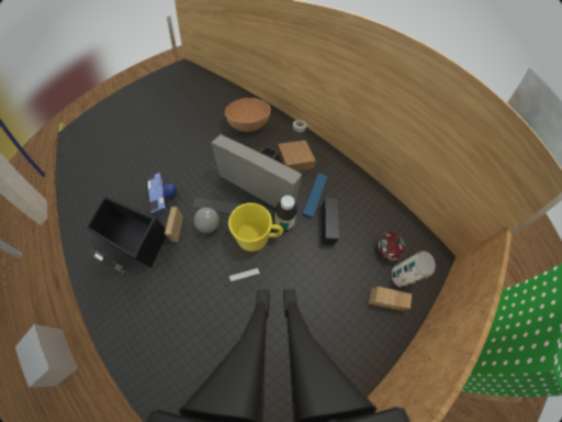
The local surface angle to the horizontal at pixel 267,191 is 90°.
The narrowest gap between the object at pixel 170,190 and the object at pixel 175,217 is 6 centimetres.
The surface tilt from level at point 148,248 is 90°.
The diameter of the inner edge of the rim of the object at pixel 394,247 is 8 centimetres.
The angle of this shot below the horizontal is 60°.
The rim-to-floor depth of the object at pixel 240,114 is 7 centimetres.
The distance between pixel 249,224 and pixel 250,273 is 13 centimetres.
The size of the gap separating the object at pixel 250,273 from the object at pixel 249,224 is 5 centimetres.
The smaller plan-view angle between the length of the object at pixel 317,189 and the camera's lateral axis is 68°.
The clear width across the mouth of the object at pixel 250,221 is 9 centimetres.
